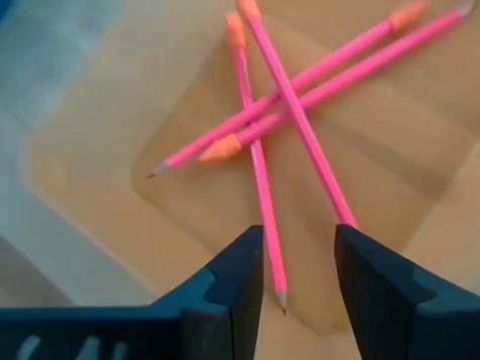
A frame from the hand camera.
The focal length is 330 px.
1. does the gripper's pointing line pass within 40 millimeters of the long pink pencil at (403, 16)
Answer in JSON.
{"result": false}
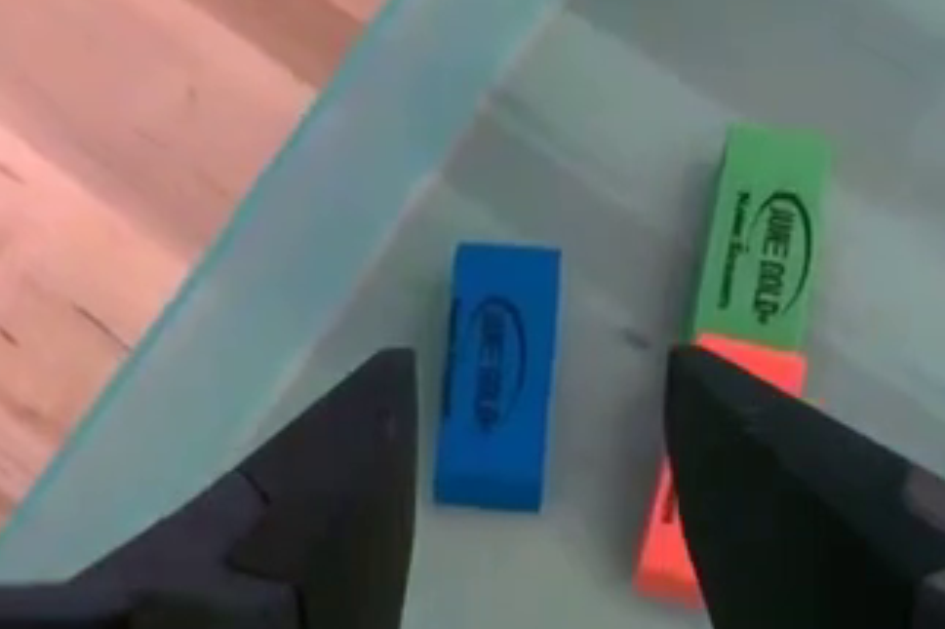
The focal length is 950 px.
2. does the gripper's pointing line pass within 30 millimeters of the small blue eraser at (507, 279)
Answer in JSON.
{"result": true}
